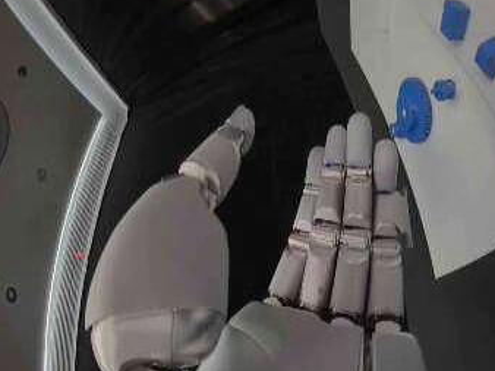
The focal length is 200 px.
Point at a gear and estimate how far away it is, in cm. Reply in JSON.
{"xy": [412, 109], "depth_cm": 16.6}
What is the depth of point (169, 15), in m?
0.876
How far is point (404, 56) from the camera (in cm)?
17.1
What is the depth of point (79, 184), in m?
1.034
